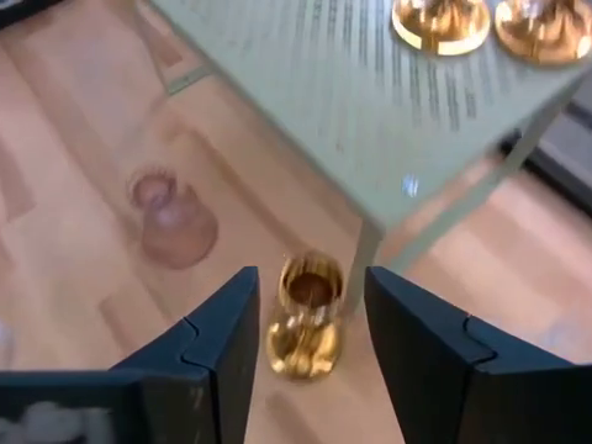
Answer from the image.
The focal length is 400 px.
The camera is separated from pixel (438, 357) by 2.7 inches.
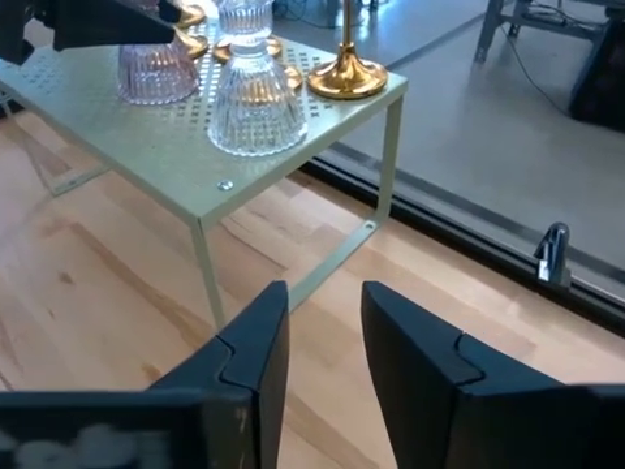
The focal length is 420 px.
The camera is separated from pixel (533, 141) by 83.8 inches.
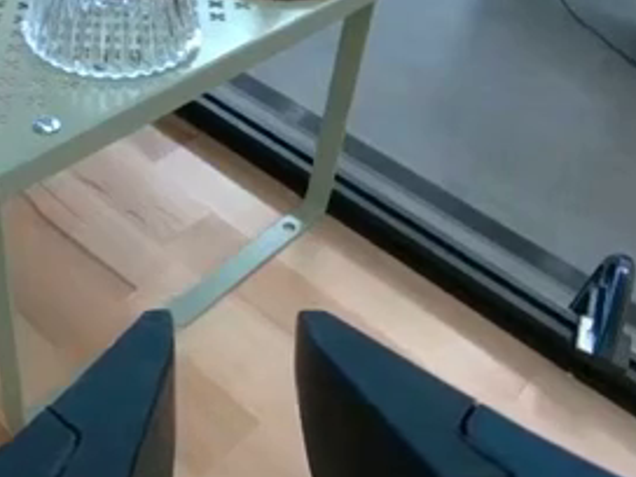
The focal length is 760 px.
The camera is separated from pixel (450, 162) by 78.9 inches.
